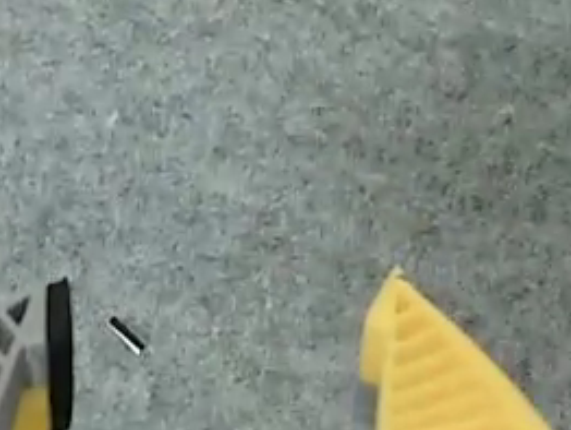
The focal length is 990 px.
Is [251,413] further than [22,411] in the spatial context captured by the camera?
Yes

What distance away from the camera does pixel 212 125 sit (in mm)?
280

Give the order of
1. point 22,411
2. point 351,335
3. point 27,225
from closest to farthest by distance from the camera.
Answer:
1. point 22,411
2. point 27,225
3. point 351,335

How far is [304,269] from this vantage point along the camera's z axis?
0.949 feet

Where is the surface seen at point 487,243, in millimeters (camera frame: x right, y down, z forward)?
(57, 8, 305)

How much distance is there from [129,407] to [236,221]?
0.196 ft

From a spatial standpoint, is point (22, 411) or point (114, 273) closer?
point (22, 411)

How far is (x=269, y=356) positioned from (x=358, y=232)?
0.144ft

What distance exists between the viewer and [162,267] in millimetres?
277

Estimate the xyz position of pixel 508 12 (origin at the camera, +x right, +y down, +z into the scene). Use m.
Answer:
(0.064, -0.060, 0.304)

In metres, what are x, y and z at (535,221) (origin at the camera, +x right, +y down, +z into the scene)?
(0.072, 0.001, 0.309)

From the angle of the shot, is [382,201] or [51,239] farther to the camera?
[382,201]

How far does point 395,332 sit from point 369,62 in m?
0.174

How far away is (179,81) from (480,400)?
7.03 inches

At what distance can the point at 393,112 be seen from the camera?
295mm

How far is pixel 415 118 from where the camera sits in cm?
29.7

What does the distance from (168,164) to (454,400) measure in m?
0.173

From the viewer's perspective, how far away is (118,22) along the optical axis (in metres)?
0.271

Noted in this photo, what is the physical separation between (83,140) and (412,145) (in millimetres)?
96

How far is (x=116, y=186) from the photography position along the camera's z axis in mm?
272

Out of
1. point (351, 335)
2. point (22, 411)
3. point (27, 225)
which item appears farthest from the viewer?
point (351, 335)

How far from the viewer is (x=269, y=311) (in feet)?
0.941

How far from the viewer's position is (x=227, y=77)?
0.280 metres
